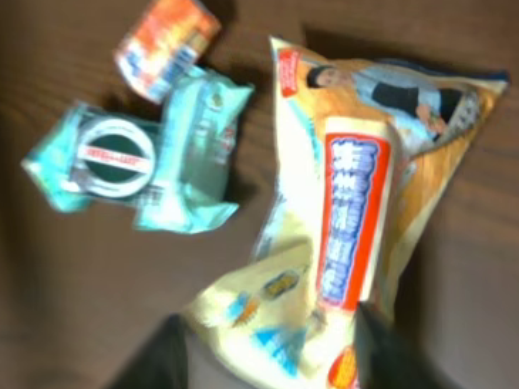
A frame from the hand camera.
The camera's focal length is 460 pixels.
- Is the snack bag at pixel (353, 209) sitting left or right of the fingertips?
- Right
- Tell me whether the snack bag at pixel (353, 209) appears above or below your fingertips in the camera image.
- Above
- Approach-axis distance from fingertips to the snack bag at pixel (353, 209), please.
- 0.120m
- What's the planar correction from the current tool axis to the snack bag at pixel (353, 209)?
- Right 0.045m / down 0.032m
